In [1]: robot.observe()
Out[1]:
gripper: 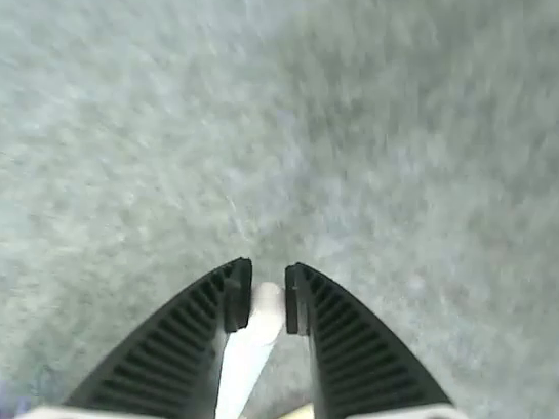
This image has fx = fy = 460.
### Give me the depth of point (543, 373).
175 mm

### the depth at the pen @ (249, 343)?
128 mm

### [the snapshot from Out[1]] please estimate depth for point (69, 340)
214 mm

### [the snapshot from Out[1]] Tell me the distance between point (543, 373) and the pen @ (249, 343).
122 mm

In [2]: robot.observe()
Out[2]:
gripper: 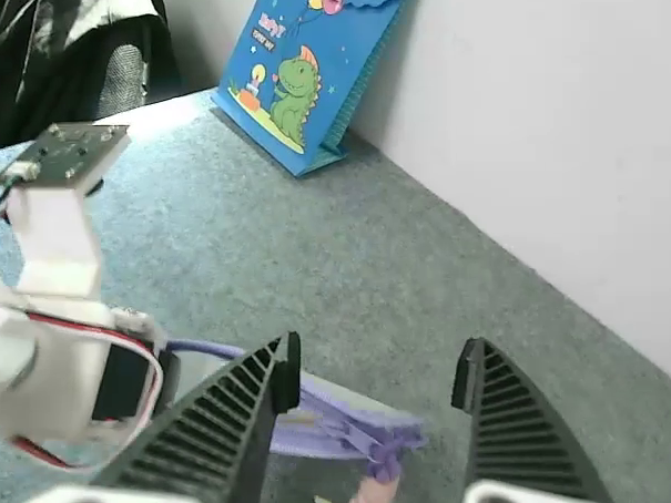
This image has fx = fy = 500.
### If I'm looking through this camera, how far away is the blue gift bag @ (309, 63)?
579 mm

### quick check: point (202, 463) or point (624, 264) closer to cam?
point (202, 463)

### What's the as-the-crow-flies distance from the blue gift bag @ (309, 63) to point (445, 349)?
354 mm

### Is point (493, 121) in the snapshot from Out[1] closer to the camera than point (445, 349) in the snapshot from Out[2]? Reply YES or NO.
YES

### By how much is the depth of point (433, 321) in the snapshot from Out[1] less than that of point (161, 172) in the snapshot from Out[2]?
404 mm

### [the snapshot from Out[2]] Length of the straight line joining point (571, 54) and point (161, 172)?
439 mm

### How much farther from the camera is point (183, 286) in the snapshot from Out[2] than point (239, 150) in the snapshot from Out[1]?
304 mm

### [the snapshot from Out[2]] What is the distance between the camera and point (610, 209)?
460 mm

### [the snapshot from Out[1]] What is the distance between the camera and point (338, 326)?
106 mm

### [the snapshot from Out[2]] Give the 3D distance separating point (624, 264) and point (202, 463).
488 mm

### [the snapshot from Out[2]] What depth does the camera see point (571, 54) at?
429 mm

